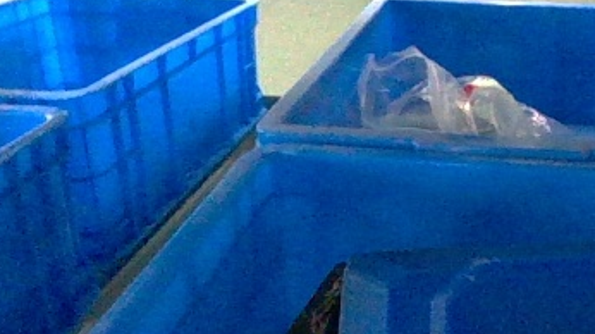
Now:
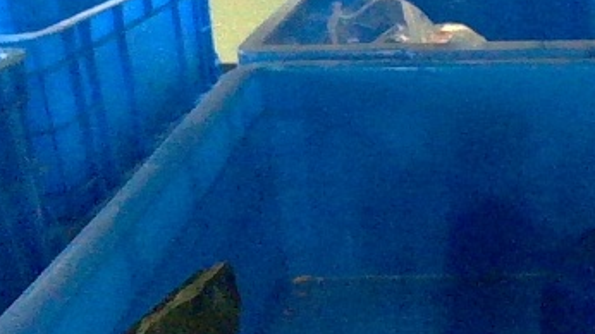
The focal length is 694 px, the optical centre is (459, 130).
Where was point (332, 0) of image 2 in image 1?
[367, 52]
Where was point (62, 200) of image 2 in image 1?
[96, 242]
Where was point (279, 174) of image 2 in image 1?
[287, 249]
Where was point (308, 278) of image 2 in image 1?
out of view
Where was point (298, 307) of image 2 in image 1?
out of view
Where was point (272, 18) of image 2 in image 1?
[298, 87]
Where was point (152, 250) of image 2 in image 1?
out of view
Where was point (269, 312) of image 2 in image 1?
out of view
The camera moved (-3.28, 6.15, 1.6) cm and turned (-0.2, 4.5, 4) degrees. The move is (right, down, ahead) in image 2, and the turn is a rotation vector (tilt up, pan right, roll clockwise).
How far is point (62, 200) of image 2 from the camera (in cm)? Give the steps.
Match in image 1: (96, 242)
Lens distortion: small
Without the rotation = (96, 242) rotated by (0.2, -4.5, -4) degrees = (33, 273)
Disparity in y = 273 − 200 = 73 px
Pixels from centre = 273 − 130 = 143 px
Depth = (focal length × move down − pixels from centre × move ahead) / disparity = (694 × 6.15 − 143 × 1.6) / 73 = (4268.1 − 228.8) / 73 = 4039.3 / 73 = 55.3 cm
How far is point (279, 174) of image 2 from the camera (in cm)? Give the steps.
Match in image 1: (287, 249)
Lens distortion: small
Without the rotation = (287, 249) rotated by (0.2, -4.5, -4) degrees = (237, 263)
Disparity in y = 263 − 174 = 89 px
Pixels from centre = 263 − 130 = 133 px
Depth = (focal length × move down − pixels from centre × move ahead) / disparity = (694 × 6.15 − 133 × 1.6) / 89 = (4268.1 − 212.8) / 89 = 4055.3 / 89 = 45.6 cm
